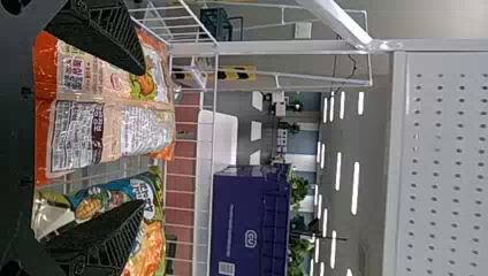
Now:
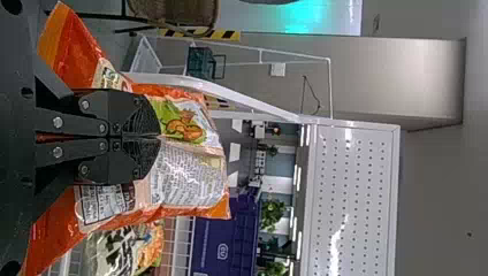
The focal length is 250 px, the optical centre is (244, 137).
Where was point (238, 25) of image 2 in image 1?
out of view
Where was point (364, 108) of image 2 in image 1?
hidden
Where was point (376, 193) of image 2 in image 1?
out of view
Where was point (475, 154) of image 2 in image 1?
out of view
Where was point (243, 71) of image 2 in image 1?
[263, 36]
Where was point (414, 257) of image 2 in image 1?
hidden
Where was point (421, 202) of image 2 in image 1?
hidden
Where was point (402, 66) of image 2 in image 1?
[458, 12]
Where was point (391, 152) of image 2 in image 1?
out of view
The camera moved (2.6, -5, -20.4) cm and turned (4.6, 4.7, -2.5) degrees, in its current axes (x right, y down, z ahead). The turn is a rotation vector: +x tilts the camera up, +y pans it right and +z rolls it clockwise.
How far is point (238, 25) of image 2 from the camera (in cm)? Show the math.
Match in image 1: out of view, so can't triangulate
Estimated depth ≈ 257.7 cm
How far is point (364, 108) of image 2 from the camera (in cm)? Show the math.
Match in image 1: hidden, so can't triangulate
Estimated depth ≈ 210.6 cm
